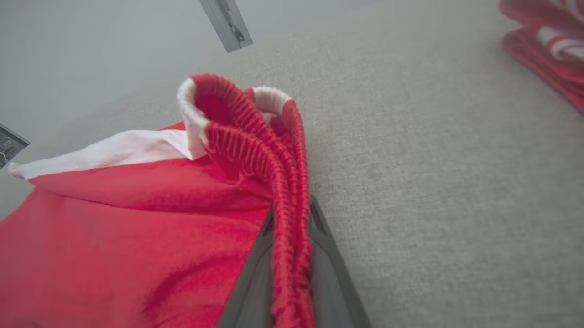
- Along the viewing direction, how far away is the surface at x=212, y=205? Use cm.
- Looks like 11.2 cm.
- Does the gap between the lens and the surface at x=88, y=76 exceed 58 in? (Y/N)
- N.
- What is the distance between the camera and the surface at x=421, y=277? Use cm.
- Depth: 7.8 cm.
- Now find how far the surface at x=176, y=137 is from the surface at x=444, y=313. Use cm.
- 15.6 cm
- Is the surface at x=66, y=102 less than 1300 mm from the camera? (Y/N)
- Y.
